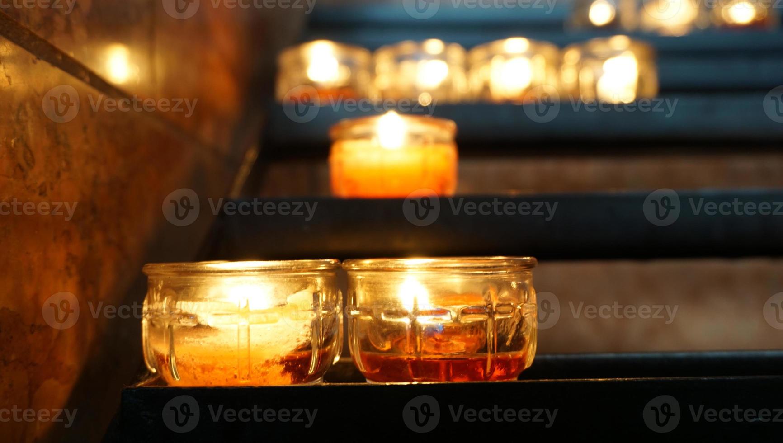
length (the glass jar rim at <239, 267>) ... 6.9 cm
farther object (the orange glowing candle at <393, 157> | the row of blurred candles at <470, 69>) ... the row of blurred candles
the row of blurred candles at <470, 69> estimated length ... 23.8 cm
